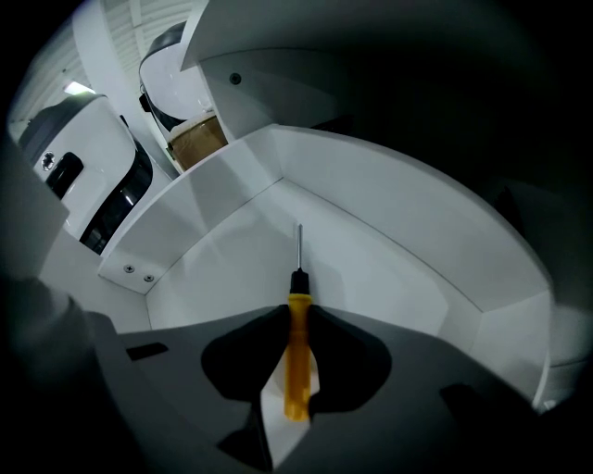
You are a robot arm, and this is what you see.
How far away from the viewer does the open white drawer near 371,222 sit? [m] Answer in JSON.
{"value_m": 0.146}
Which is closer to the camera if you compare the screwdriver near 296,366 and point 289,266? Answer in JSON.
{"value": "screwdriver near 296,366"}
From the camera's point of view, is point 230,191 more than 0.3 m away? Answer in JSON.
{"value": false}
How far does point 378,271 lie from the point of view of this shot? [m] Answer in JSON.
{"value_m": 0.123}
Not the pixel distance, the real one: how far is the open white drawer near 371,222 from point 289,266? [m] Answer in JSON.
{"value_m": 0.101}
Could you estimate how far point 233,204 is from the camera? [m] Answer in JSON.
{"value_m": 0.182}
what is distance of point 274,196 to the camera
[m] Answer in JSON.
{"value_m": 0.197}
